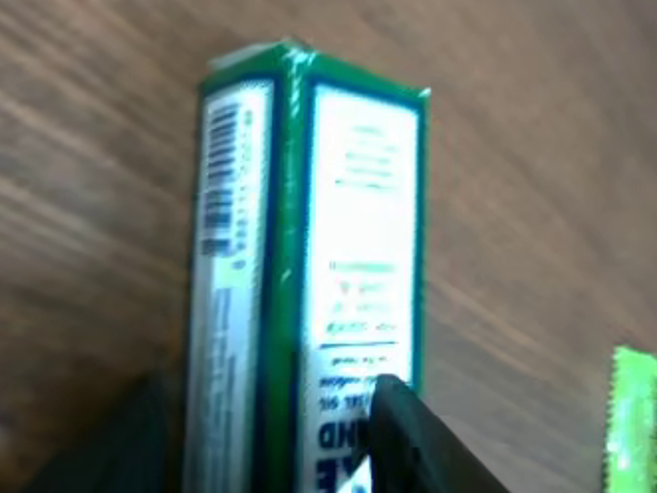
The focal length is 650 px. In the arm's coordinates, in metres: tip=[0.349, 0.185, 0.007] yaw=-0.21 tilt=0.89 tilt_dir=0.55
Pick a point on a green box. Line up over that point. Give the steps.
Green box: pixel (332, 269)
Going straight down, the gripper lands at: (264, 403)
Gap right in the image ≈ 0.005 m
Gap up in the image ≈ 0.020 m
Image right, in the arm's axes = (cos(yaw), sin(yaw)) = (cos(-0.21), sin(-0.21)) = (0.978, -0.208)
Image up, in the arm's axes = (-sin(yaw), cos(yaw)) = (0.208, 0.978)
Move = gap right * image right + gap up * image up = 0.005 * (0.978, -0.208) + 0.020 * (0.208, 0.978) = (0.009, 0.019) m
Target = tip + move = (0.349, 0.185) + (0.009, 0.019) = (0.358, 0.204) m
Length of the move = sqrt(0.009^2 + 0.019^2) = 0.021 m
Lined up before the move (within 0.02 m)? 0.021 >= 0.02, so no
